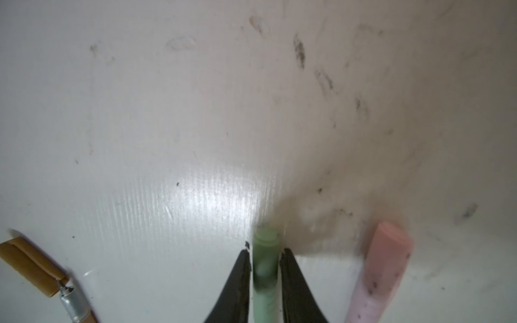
Query: Leave the rightmost of the two items and take the other. Which one gets taken, the tan pen located at <74, 301> or the pink pen located at <390, 250>?
Result: The tan pen
Query: From the camera's view, which side of the tan pen located at <74, 301> should you push, right or left, to slide it away from the pink pen located at <390, 250>?
Result: Right
Query: If you spun the picture half a turn, which of the tan pen located at <74, 301> or the pink pen located at <390, 250> would sit higher in the frame?
Result: The tan pen
